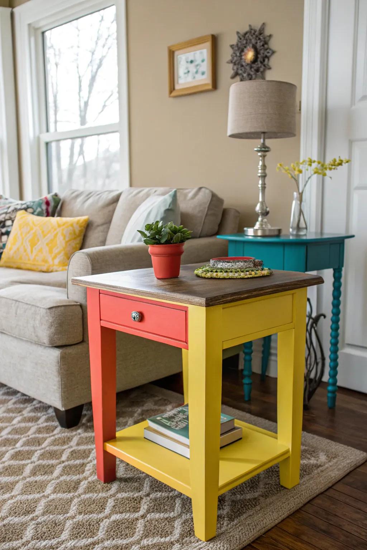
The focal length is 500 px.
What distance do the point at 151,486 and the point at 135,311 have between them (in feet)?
1.86

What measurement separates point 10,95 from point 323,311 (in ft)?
10.8

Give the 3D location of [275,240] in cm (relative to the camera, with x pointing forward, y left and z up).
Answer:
(192, -35, 13)

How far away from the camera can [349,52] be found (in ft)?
7.20

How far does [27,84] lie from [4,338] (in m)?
2.82

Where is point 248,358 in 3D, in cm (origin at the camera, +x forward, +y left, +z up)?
(221, -29, -37)

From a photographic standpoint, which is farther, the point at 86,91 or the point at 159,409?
the point at 86,91

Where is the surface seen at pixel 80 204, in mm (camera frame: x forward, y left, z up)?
(3053, 630, 427)

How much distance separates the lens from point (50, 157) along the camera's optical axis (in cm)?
418

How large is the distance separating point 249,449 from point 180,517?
27 cm

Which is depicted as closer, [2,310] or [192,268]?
[192,268]

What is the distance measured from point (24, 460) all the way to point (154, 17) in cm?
259

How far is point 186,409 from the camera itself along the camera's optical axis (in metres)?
1.60

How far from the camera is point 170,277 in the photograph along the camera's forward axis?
4.62 feet

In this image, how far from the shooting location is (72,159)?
3.94 metres

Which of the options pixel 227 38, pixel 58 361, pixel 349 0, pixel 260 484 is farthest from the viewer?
pixel 227 38

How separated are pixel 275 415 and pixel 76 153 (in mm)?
2697

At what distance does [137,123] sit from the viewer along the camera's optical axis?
3.25 m

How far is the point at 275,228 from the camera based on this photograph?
2.13m

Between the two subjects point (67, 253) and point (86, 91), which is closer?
point (67, 253)

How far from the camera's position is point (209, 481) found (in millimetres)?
1205

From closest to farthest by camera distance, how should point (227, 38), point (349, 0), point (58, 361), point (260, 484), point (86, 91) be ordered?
point (260, 484) → point (58, 361) → point (349, 0) → point (227, 38) → point (86, 91)

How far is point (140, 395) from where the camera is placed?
2.21 m
